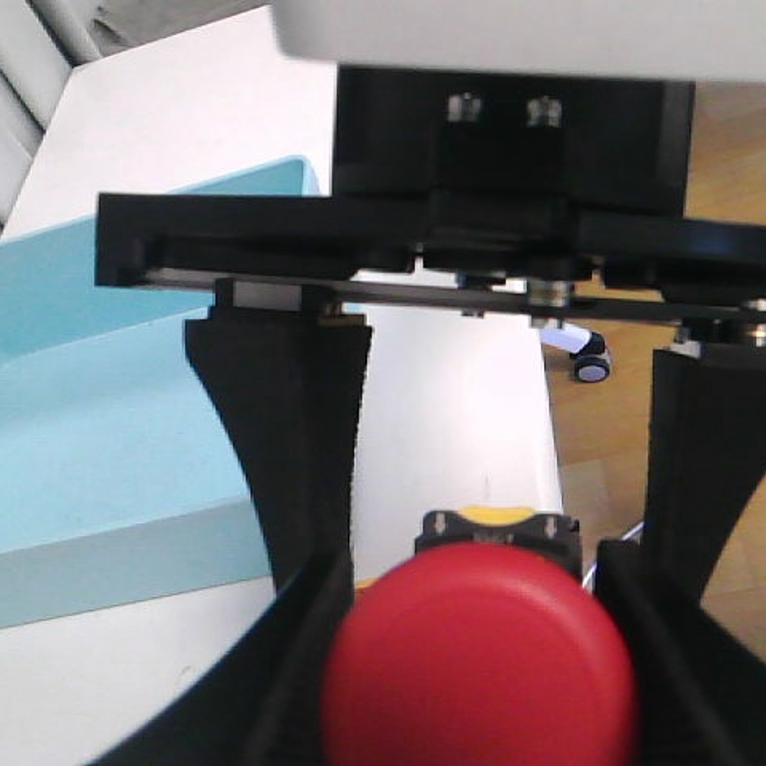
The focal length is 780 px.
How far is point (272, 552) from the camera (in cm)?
14.4
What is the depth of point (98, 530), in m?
0.37
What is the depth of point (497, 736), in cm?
7.9
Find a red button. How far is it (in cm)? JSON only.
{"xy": [477, 658], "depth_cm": 8.0}
